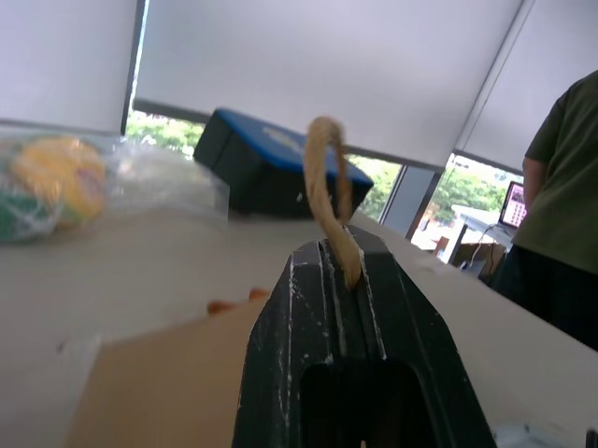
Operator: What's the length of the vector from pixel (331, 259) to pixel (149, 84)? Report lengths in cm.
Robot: 77.4 centimetres
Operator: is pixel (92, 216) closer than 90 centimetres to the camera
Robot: Yes
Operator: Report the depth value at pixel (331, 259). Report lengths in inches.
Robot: 2.9 inches
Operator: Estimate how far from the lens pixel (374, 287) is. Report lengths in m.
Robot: 0.066 metres
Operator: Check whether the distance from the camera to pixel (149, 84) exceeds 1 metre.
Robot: No
